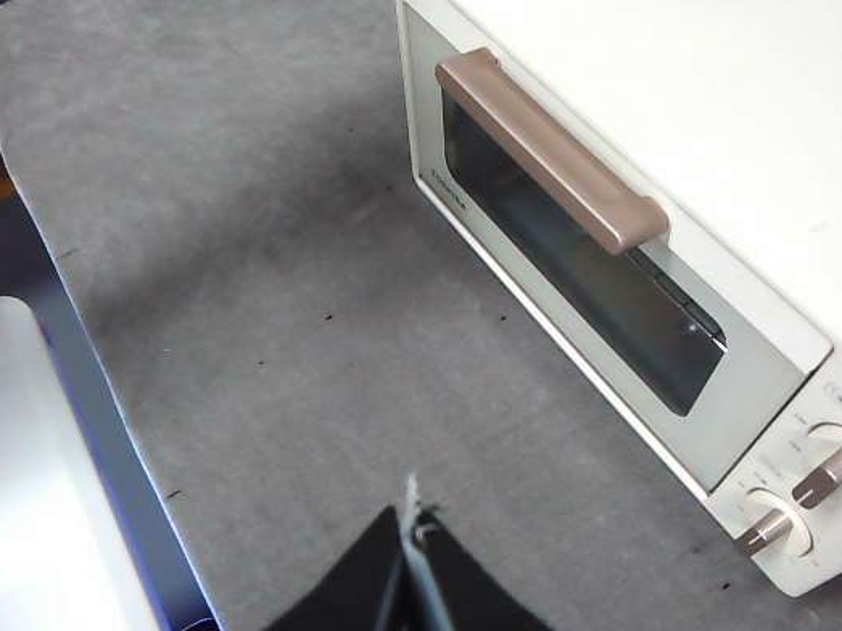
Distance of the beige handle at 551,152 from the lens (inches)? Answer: 12.3 in
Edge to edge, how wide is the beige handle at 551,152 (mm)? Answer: 26 mm
